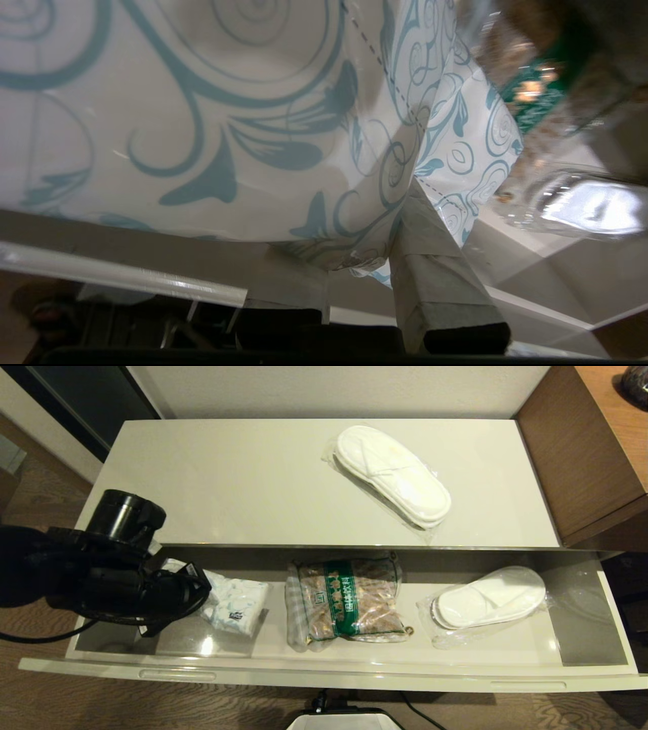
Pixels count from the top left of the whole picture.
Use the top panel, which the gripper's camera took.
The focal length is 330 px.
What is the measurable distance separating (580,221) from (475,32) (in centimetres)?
40.0

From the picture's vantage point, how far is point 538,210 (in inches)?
20.10

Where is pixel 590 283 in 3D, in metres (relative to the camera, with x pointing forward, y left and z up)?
(0.648, -0.517, -0.191)

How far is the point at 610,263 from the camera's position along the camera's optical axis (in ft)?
2.083

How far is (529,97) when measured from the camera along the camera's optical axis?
0.322 m

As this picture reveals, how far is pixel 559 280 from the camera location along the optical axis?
65.6 centimetres

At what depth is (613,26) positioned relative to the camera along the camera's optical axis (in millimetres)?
321

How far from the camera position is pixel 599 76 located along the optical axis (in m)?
0.341

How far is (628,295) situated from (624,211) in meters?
0.187

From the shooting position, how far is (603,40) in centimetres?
32.3

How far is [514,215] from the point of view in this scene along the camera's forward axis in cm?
54.1

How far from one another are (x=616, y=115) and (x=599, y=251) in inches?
16.01

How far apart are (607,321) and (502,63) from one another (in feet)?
1.923

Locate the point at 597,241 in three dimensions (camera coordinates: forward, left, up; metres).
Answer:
(0.657, -0.537, -0.110)
